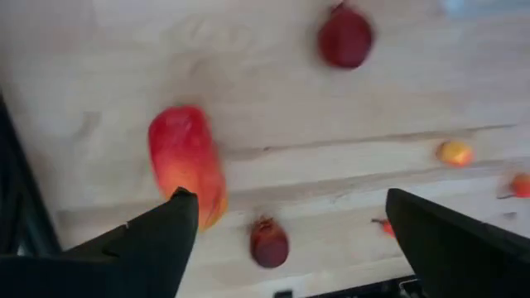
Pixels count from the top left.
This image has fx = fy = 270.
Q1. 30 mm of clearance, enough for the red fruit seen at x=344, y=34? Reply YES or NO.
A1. NO

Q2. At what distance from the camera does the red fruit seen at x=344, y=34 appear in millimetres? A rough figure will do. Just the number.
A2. 211

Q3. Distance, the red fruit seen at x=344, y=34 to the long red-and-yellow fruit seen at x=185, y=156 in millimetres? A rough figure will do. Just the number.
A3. 161

